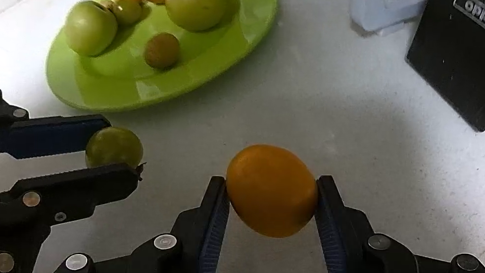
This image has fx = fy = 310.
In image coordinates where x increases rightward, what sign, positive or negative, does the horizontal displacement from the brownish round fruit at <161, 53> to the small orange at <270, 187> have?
positive
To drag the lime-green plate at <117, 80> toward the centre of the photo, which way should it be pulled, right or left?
right
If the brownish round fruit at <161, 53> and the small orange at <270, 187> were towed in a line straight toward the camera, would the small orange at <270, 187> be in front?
yes
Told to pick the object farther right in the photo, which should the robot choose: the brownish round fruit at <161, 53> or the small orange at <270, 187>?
the small orange
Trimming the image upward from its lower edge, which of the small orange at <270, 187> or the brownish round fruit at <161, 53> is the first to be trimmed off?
the small orange
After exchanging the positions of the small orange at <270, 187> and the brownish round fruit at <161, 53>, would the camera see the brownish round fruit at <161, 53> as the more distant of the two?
no
